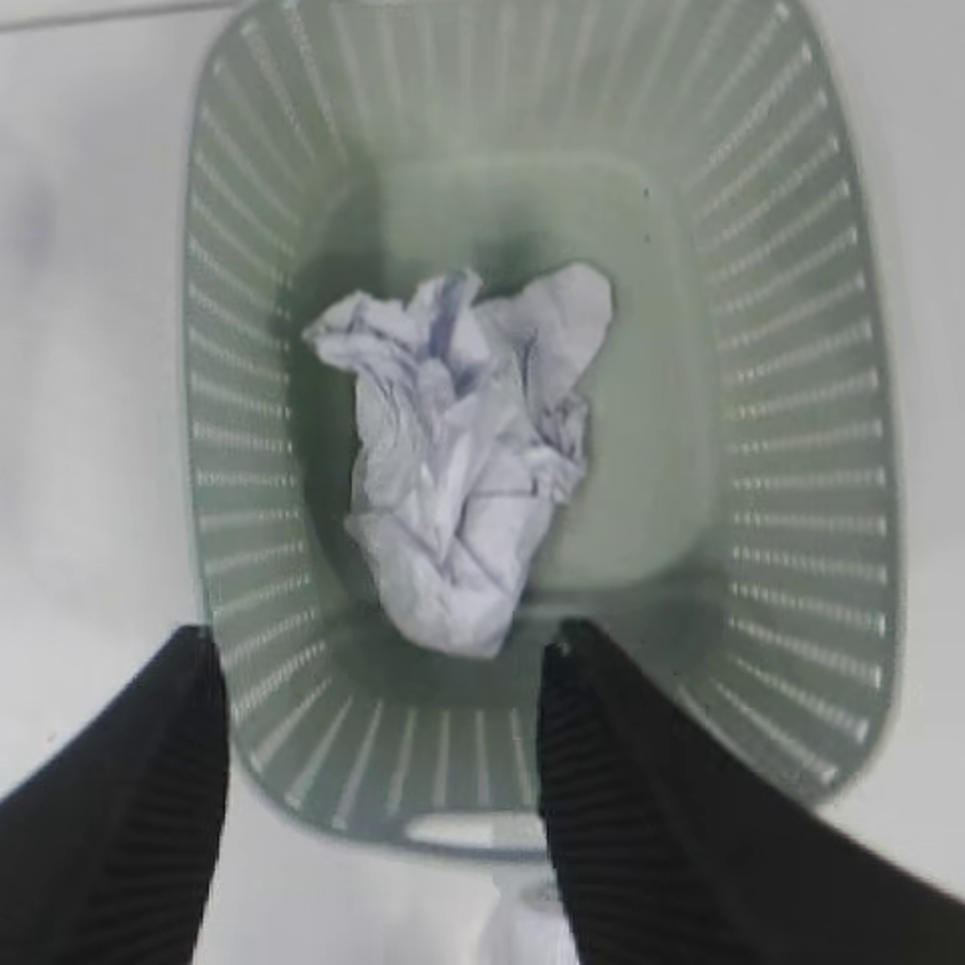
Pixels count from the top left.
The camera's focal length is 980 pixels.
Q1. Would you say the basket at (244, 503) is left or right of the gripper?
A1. left

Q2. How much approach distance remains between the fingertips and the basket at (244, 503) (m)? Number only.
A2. 0.131

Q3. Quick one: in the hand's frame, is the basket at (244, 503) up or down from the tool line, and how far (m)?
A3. 0.048 down

